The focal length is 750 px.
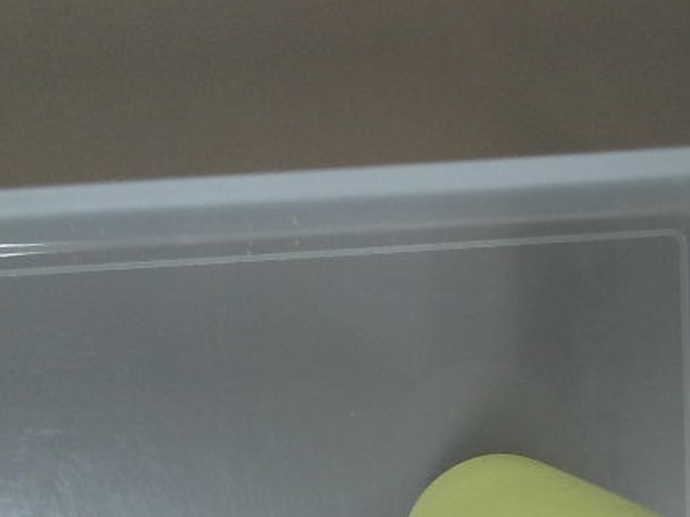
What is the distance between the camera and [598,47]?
0.22 meters

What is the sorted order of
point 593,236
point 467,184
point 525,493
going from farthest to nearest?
point 593,236
point 525,493
point 467,184

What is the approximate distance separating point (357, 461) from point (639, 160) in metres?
0.14

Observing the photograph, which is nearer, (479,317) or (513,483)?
(513,483)

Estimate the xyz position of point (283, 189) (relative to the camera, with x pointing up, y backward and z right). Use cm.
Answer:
(1.2, -12.9, -1.0)

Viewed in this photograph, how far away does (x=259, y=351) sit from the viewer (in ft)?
0.74

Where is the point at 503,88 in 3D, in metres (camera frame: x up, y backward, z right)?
(0.050, -0.221, 0.046)

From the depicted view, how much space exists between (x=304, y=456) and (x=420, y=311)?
57 mm

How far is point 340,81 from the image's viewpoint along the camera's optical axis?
0.729ft

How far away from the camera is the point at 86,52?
22.4 centimetres

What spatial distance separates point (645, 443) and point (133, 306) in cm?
16.0

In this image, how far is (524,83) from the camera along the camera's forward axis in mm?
220

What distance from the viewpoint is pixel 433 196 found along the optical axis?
12.8 cm

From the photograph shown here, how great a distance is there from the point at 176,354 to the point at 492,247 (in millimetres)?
99

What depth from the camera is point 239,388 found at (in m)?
0.23

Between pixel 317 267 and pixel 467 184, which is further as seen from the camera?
pixel 317 267

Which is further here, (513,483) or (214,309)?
(214,309)

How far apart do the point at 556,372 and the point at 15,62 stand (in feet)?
0.60

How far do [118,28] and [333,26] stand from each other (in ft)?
0.20

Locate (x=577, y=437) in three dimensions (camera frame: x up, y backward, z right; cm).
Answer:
(-5.4, -22.4, 7.1)

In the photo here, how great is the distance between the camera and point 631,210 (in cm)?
21.9

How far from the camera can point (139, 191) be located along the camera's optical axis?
127 mm

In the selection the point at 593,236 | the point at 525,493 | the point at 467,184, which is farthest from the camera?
the point at 593,236
